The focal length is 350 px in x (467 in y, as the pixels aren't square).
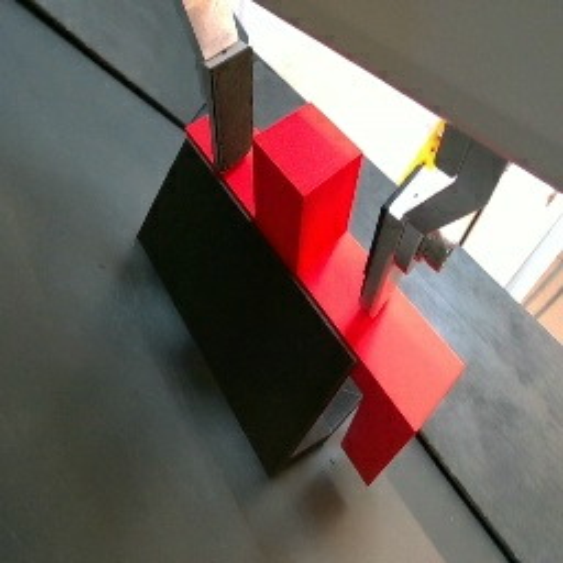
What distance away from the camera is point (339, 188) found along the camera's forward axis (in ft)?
0.427

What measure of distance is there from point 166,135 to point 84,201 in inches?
9.95

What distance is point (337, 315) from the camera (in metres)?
0.135

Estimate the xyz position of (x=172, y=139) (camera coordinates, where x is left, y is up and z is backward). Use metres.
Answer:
(0.121, 0.128, -0.405)

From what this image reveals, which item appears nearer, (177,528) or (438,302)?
(177,528)

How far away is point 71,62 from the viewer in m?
0.317

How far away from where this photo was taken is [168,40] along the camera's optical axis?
46.3 centimetres

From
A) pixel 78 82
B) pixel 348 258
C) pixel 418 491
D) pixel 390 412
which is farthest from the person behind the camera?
pixel 78 82

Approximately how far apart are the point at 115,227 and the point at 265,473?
11.7 cm

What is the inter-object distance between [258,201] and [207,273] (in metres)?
0.037

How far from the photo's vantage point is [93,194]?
18.2 centimetres

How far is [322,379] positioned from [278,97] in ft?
1.648

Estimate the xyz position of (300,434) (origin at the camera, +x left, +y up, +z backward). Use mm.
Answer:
(-10, -43, -131)

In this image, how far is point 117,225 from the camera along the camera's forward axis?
17.9 centimetres

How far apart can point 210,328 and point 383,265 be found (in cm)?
8.0

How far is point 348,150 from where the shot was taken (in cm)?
12.9

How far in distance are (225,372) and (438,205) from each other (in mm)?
97

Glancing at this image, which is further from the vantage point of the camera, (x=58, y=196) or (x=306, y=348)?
(x=58, y=196)

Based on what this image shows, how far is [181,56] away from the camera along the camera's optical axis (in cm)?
48.5

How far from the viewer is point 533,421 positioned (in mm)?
331

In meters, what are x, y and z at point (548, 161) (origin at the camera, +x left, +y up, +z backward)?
(-0.047, 0.016, -0.059)

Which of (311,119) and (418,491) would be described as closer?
(311,119)

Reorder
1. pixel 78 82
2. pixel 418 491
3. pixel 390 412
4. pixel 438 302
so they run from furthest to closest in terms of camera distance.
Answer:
pixel 438 302 → pixel 78 82 → pixel 418 491 → pixel 390 412
